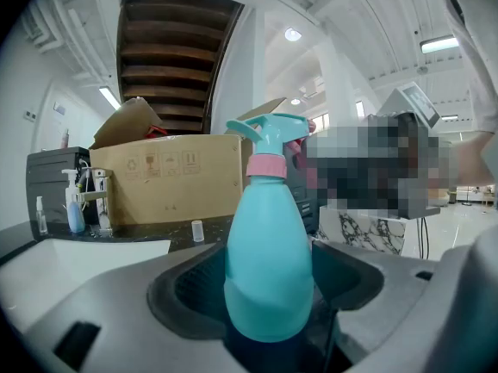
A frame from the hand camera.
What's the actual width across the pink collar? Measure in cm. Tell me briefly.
In reality, the pink collar is 1.4 centimeters wide.
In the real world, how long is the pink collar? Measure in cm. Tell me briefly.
Measured end to end, the pink collar is approximately 2.6 centimeters.
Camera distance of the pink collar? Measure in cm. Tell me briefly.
Measured from the camera, the pink collar is 8.1 centimeters away.
